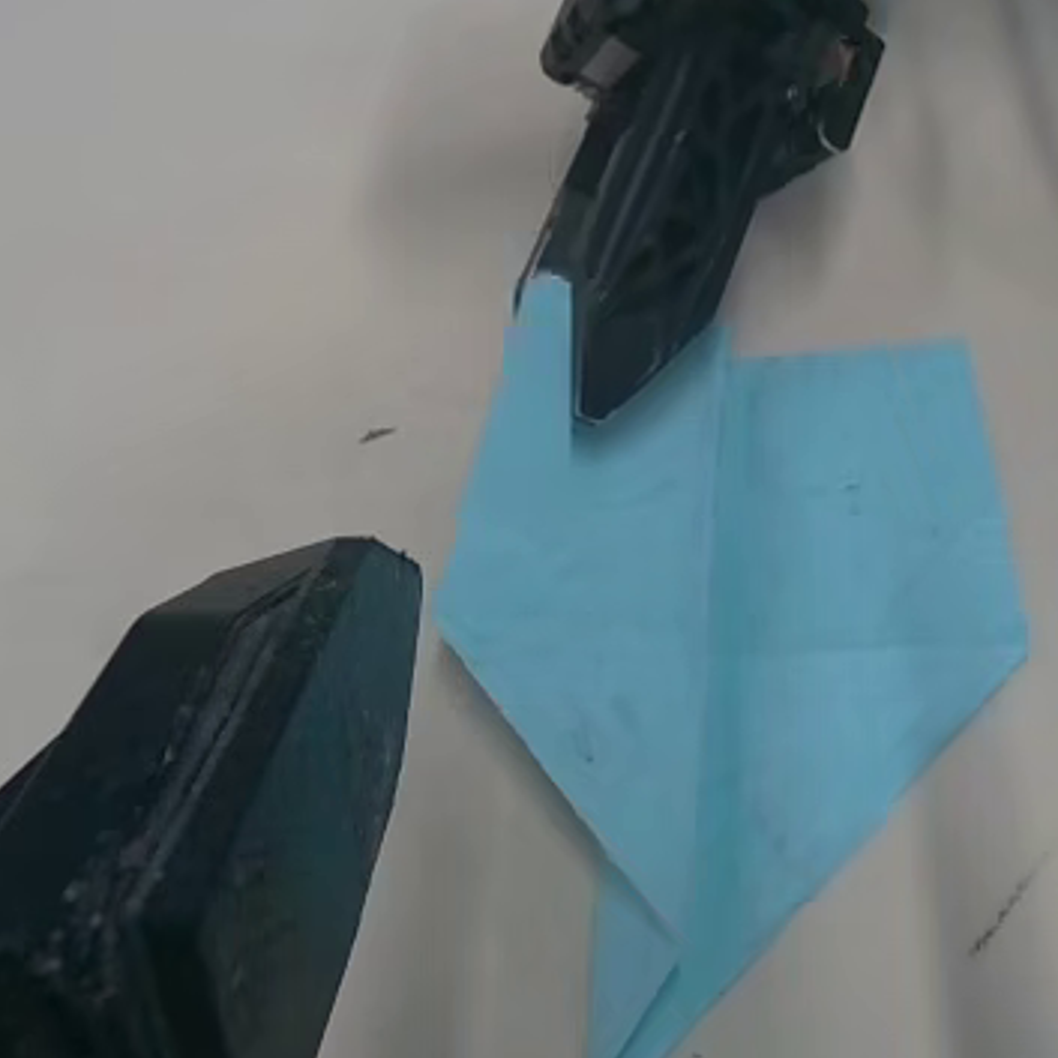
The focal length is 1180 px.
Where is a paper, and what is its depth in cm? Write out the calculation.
Position in the image: (732, 603)
Opposite edges: (504, 712), (1013, 585)
Apparent size = sqrt((1013 - 504)^2 + (712 - 585)^2) = 525 px
Physical size: about 9.2 cm
Distance = focal length * physical size / apparent size = 1180 * 9.2 / 525 = 20.7 cm
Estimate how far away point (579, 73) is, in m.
0.236
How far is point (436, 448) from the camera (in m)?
0.248
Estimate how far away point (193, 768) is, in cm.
6.2
